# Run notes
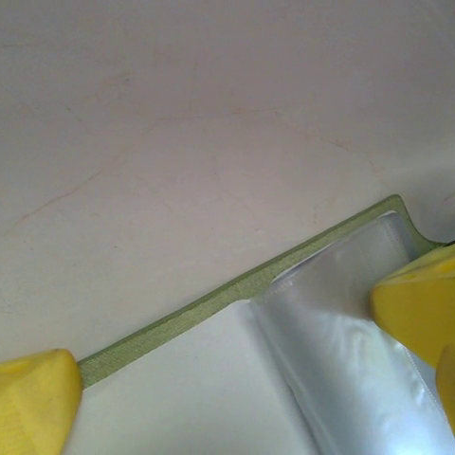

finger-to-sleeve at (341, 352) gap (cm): 5.2
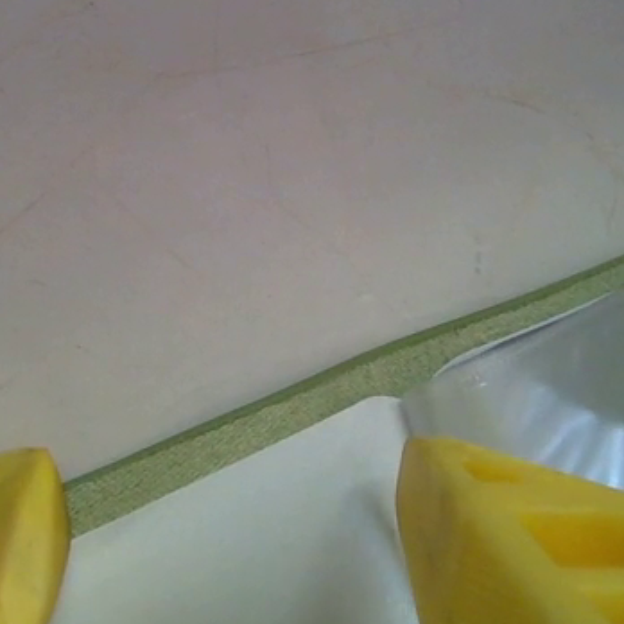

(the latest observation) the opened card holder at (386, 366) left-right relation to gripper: right
